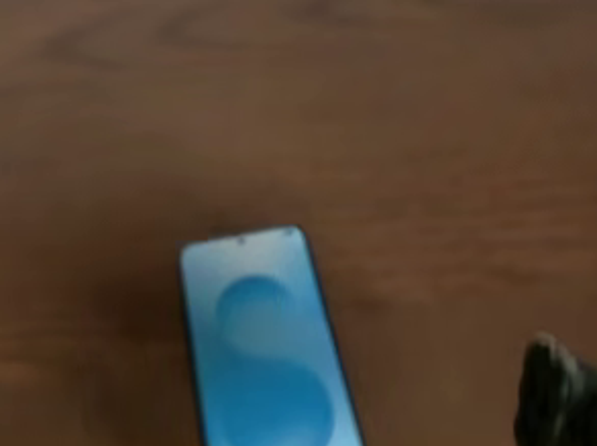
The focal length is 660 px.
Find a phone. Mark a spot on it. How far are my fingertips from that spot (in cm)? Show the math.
Where the fingertips would meet: pixel (206, 385), depth ≈ 9.5 cm
Phone: pixel (278, 418), depth ≈ 31.9 cm
Forward = object depth - fingertip depth = 31.9 - 9.5 = 22.4 cm
Right of the fingertips ≈ 3.2 cm
Down from the fingertips ≈ 9.6 cm
Total distance = √(forward² + right² + down²) = √(22.4² + 3.2² + 9.6²) = 24.6 cm
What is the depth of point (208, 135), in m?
0.440
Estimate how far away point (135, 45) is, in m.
0.496
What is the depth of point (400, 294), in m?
0.366
